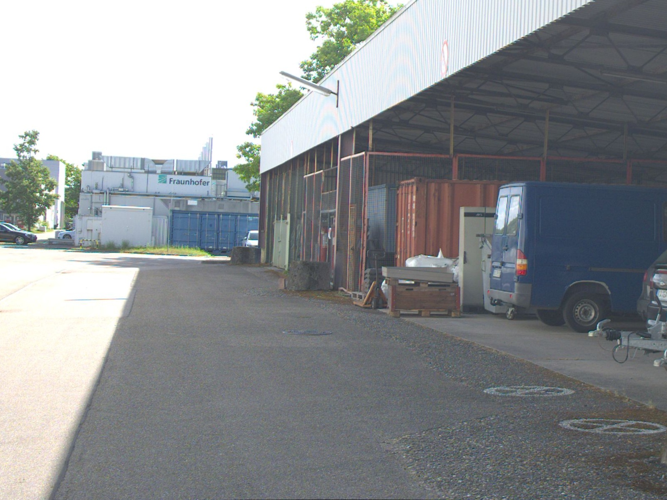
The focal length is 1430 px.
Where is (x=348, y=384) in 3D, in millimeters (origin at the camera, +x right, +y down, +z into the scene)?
(149, 1320, 14086)

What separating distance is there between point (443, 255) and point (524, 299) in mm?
7256

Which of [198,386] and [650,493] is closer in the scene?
[650,493]

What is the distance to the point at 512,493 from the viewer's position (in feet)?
27.3

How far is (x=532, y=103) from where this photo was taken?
1533 inches

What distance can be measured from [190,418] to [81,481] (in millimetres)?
2879

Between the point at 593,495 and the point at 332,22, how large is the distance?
6560 centimetres

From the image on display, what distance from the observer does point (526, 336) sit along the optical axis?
818 inches

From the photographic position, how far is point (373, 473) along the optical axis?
9083mm

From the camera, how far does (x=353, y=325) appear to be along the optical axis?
22.8 meters

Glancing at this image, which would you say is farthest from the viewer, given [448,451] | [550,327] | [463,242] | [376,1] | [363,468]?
[376,1]

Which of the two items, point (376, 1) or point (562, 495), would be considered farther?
point (376, 1)

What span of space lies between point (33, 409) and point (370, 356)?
633 centimetres

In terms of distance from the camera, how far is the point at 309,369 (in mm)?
15587

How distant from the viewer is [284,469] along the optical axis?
9.06 metres

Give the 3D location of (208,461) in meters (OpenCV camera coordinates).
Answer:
(-0.82, 1.39, 9.42)

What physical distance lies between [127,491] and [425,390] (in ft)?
19.5

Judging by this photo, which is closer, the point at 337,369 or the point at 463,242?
the point at 337,369

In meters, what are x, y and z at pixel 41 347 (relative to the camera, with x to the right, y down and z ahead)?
(-3.61, 1.20, 17.69)

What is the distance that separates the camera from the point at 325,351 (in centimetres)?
1789

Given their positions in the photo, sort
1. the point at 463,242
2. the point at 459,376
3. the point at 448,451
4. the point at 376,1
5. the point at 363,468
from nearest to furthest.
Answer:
the point at 363,468 → the point at 448,451 → the point at 459,376 → the point at 463,242 → the point at 376,1

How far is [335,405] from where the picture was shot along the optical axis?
40.9ft

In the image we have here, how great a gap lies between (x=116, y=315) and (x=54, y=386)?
1077 centimetres
